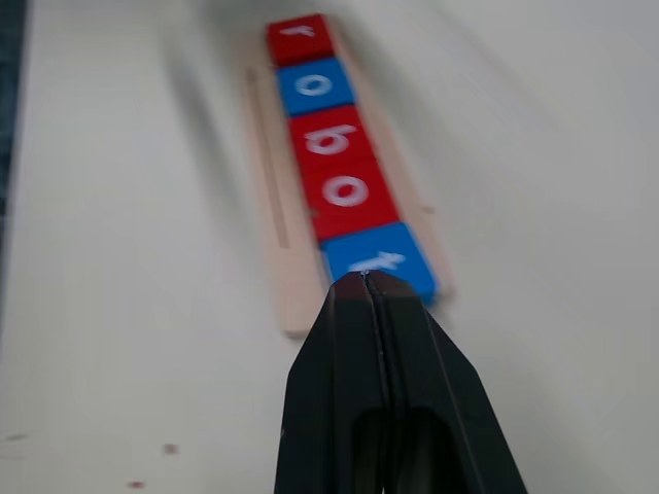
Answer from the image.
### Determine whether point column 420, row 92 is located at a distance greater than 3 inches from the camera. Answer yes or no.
Yes.

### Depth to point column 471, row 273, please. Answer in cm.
Estimated at 14.6 centimeters.

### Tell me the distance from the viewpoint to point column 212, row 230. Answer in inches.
6.5 inches or so.

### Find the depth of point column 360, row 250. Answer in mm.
Close to 139 millimeters.

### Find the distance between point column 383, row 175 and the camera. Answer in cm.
I'd estimate 15.7 centimeters.

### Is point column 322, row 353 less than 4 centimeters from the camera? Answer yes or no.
No.

